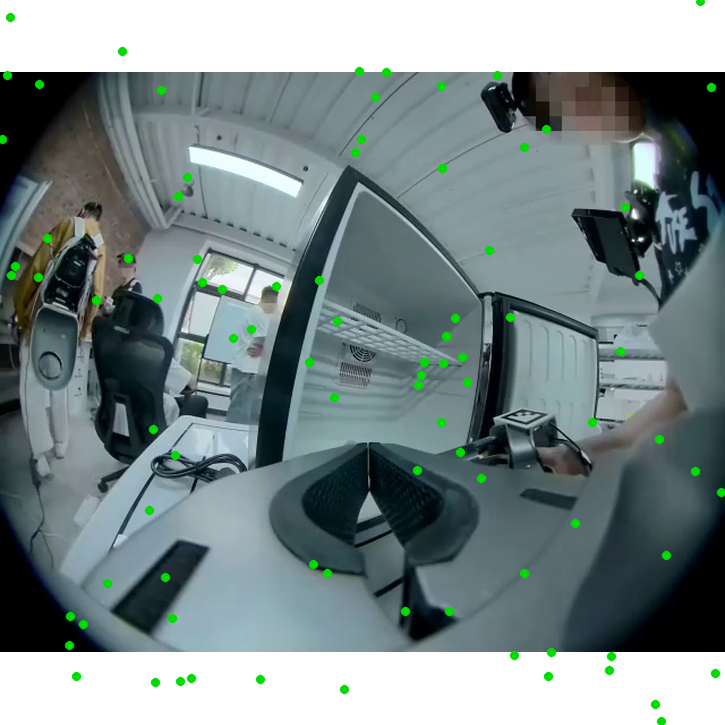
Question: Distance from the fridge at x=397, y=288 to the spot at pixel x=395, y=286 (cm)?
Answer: 0.8 centimeters

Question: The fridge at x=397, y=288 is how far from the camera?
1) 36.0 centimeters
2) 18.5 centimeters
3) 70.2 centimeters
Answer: 1) 36.0 centimeters

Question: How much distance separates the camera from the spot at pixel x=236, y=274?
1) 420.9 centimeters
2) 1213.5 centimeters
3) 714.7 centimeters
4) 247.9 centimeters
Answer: 4) 247.9 centimeters

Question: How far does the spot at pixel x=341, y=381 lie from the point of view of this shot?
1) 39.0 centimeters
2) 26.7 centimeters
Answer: 1) 39.0 centimeters

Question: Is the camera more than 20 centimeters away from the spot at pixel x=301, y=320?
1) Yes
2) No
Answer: 2) No

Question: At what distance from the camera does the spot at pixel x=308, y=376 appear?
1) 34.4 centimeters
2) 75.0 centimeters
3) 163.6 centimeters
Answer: 1) 34.4 centimeters

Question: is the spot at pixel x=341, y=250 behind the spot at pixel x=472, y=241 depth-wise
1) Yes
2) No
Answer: 2) No

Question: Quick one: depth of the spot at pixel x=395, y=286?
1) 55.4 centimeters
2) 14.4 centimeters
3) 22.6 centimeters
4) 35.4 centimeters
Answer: 4) 35.4 centimeters

